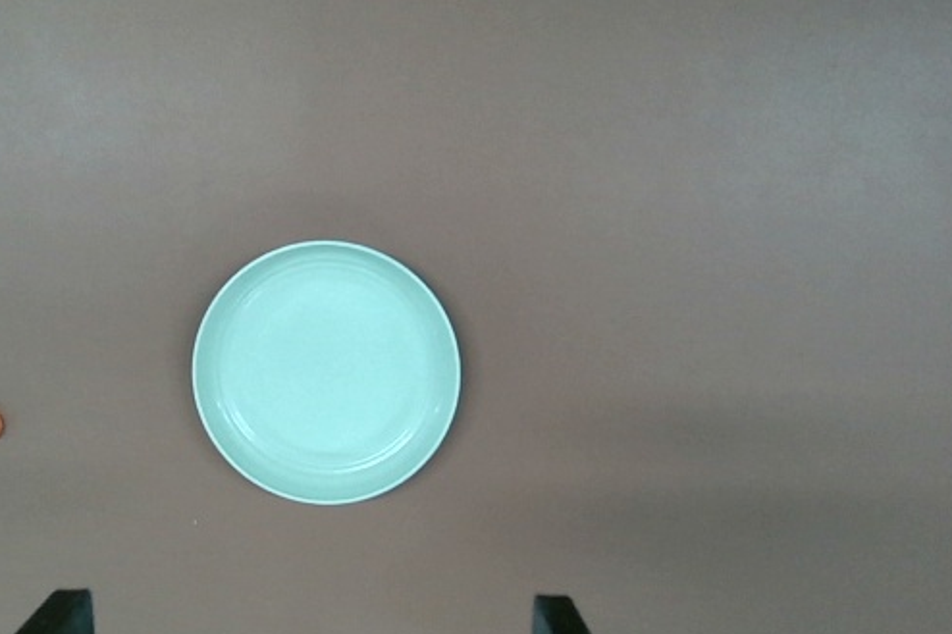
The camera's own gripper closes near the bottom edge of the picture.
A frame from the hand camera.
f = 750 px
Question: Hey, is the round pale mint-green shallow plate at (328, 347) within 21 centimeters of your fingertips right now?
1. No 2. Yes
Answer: 1. No

